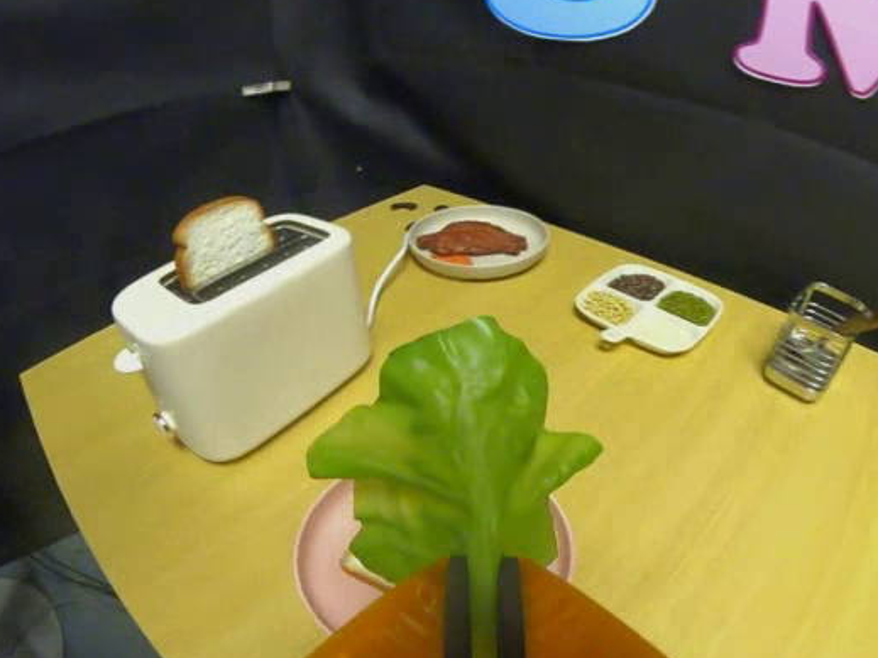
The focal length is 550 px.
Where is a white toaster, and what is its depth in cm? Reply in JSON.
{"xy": [242, 356], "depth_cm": 40.6}
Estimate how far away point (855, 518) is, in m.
0.388
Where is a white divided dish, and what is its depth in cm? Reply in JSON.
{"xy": [648, 308], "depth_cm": 63.0}
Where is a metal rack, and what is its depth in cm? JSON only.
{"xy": [816, 342], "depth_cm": 51.0}
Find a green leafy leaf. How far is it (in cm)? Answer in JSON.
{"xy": [462, 437], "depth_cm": 16.5}
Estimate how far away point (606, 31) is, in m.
0.630
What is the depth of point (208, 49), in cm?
82.8
